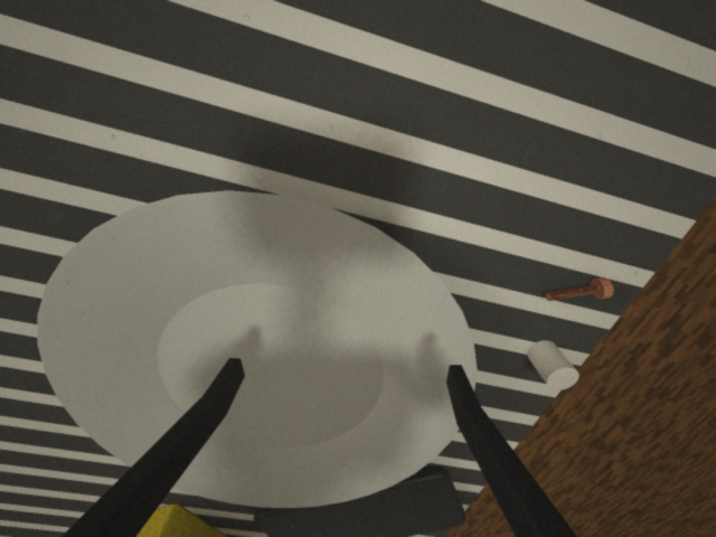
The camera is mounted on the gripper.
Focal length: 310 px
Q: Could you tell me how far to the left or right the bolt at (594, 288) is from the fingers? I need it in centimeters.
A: I'd say 11.1cm to the right.
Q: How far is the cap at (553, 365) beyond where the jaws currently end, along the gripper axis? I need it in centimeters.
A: Roughly 3.1cm.
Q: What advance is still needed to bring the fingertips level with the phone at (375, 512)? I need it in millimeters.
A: Roughly 30mm.
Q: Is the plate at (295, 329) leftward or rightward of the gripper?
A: Should be left.
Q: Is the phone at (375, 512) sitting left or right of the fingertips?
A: Hmm, right.
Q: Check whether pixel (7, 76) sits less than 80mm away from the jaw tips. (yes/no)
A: No.
